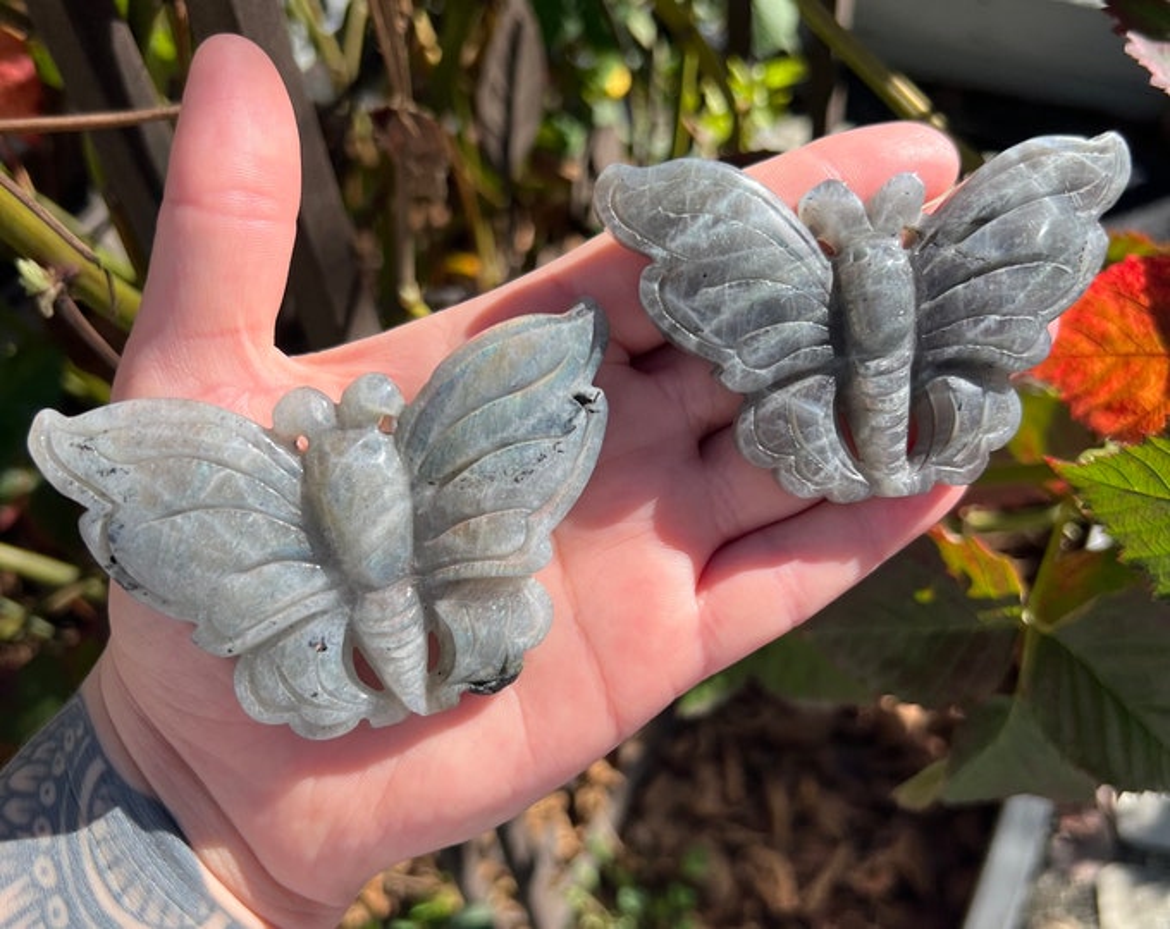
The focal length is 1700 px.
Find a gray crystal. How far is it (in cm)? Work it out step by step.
Location: (350, 522)
Edge pixels: (97, 558), (582, 486)
Span in pixels = sqrt((582 - 97)**2 + (558 - 486)**2) = 490 px
Physical span ~ 8.2 cm
Distance = focal length * physical span / span in pixels = 1700 * 8.2 / 490 = 28.4 cm
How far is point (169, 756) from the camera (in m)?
0.31
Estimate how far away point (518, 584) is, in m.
0.29
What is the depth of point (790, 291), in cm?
29.0
